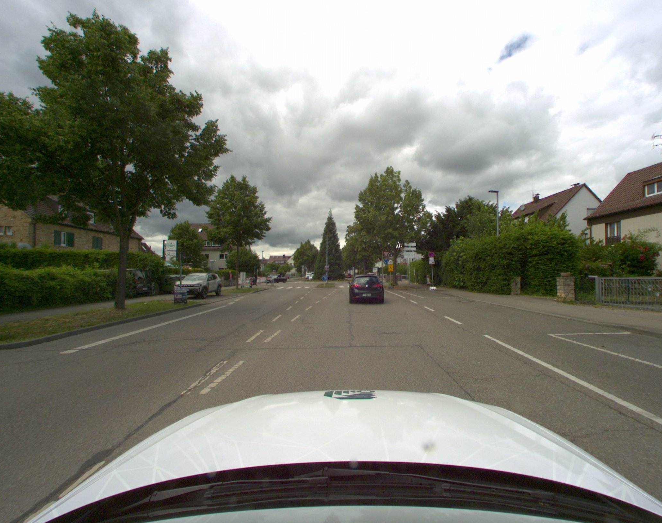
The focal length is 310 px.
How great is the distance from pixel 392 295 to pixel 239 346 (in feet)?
47.9

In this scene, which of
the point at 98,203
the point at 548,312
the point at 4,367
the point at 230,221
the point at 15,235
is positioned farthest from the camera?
the point at 15,235

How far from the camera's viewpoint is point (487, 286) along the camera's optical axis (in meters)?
18.8

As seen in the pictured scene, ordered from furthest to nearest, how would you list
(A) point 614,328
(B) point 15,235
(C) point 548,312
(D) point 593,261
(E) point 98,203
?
(B) point 15,235, (D) point 593,261, (E) point 98,203, (C) point 548,312, (A) point 614,328

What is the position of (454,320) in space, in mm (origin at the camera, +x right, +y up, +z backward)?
(3855, -1811, -9459)

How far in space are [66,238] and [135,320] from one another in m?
29.2

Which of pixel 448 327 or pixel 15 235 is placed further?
pixel 15 235

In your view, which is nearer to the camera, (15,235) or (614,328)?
(614,328)

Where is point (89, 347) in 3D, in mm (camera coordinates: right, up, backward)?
(-5282, -1866, -7094)

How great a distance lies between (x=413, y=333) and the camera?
25.0 feet

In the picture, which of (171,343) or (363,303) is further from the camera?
(363,303)

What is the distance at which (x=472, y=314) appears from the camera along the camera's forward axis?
1074 cm

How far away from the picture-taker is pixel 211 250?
66302mm

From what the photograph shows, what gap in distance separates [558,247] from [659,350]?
41.5 feet

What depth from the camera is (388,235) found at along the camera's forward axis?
2691cm

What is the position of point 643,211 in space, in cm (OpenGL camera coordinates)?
(2355, 370, -2252)

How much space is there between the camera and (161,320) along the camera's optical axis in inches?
443

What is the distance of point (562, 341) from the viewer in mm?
6316

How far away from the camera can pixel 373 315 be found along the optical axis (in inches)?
436

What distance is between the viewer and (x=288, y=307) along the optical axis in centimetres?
1420

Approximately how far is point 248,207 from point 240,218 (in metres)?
1.12

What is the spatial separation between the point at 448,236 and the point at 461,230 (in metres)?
1.48

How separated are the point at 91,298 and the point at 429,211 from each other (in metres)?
24.2
